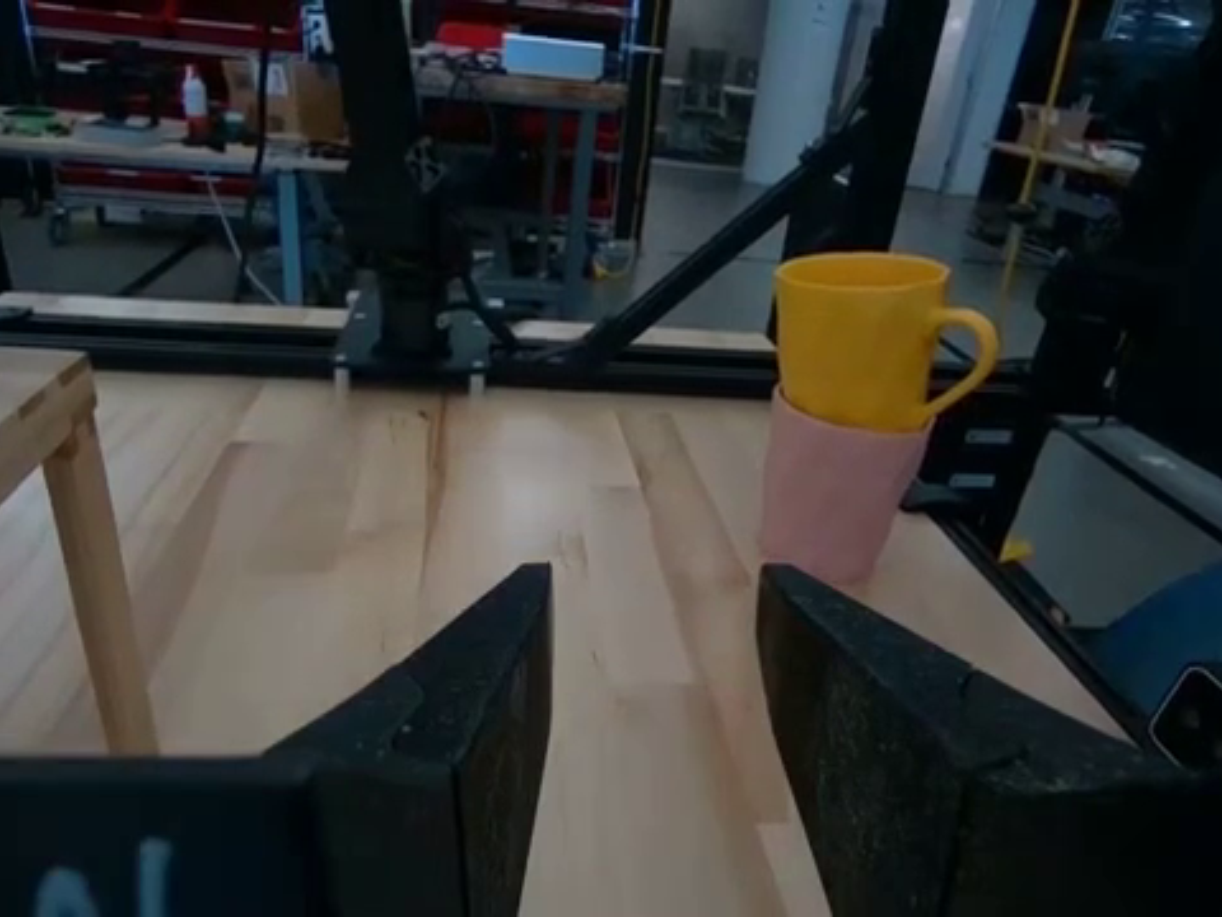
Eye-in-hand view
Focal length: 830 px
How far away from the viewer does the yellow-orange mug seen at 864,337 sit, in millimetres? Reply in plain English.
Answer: The distance between the lens and the yellow-orange mug seen at 864,337 is 415 millimetres.
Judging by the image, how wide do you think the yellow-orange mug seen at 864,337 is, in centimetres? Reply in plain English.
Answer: For the yellow-orange mug seen at 864,337, the width is 10.9 centimetres.
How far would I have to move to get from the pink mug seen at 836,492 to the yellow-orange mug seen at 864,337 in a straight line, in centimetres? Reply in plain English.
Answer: A straight line from the pink mug seen at 836,492 to the yellow-orange mug seen at 864,337 would be 8.8 centimetres long.
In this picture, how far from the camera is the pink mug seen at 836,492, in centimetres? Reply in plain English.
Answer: The depth of the pink mug seen at 836,492 is 45.2 centimetres.
